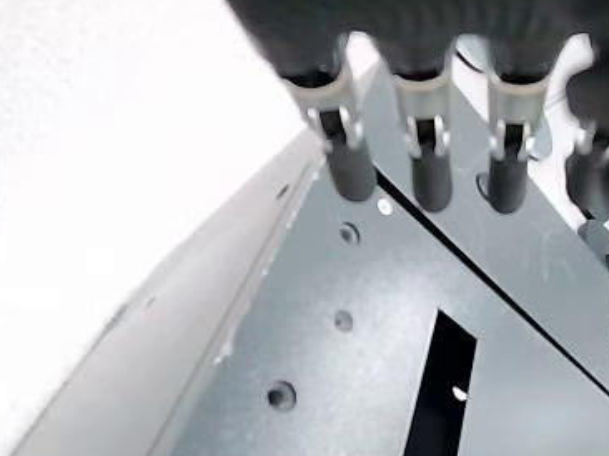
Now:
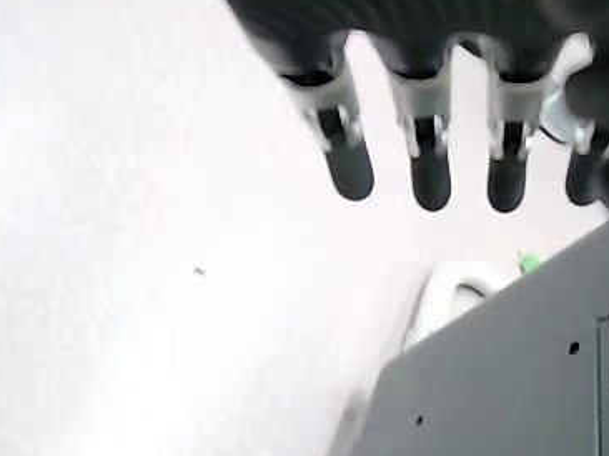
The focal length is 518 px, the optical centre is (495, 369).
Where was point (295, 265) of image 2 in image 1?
[70, 132]
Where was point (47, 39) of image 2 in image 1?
out of view
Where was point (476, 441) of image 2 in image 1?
[169, 312]
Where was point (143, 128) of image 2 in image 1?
out of view
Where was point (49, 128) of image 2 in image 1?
out of view
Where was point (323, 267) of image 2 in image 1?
[113, 142]
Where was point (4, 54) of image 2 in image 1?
out of view
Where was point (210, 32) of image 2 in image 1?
out of view
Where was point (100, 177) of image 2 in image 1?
out of view
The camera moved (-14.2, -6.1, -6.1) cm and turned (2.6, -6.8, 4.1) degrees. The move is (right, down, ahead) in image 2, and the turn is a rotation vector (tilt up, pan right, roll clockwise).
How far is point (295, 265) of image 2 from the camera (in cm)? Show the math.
Match in image 1: (70, 132)
Lens distortion: small
With the camera's turn undone = (70, 132) rotated by (-2.6, 6.8, -4.1) degrees = (157, 204)
Parallax in x = 157 - 295 = -138 px
Pixels from centre = 157 - 495 = -338 px
Depth = (focal length * move right - pixels from centre * move ahead) / parallax = (518 * (-14.2) - (-338) * (-6.1)) / (-138) = (-7355.6 - 2061.8) / (-138) = -9417.4 / (-138) = 68.2 cm
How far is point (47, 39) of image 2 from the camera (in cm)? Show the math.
Match in image 1: out of view, so can't triangulate
Depth ≈ 58.1 cm
